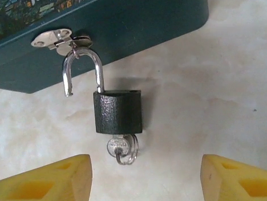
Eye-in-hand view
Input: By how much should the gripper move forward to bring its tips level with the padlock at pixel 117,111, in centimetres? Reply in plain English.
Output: The forward distance from the fingertips along the gripper's axis to the padlock at pixel 117,111 is 4.4 centimetres.
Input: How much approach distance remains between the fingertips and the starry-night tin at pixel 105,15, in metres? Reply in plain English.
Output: The approach-axis offset between the TCP and the starry-night tin at pixel 105,15 is 0.046 metres.
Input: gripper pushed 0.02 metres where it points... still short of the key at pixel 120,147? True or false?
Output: true
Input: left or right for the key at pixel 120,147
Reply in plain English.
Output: The key at pixel 120,147 lies to the gripper's left.
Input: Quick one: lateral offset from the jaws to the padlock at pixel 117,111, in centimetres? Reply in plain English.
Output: Compared with the fingertips, the padlock at pixel 117,111 sits off to the side by 1.7 centimetres to the left.
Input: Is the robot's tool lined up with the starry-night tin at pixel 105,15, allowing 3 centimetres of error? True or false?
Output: false
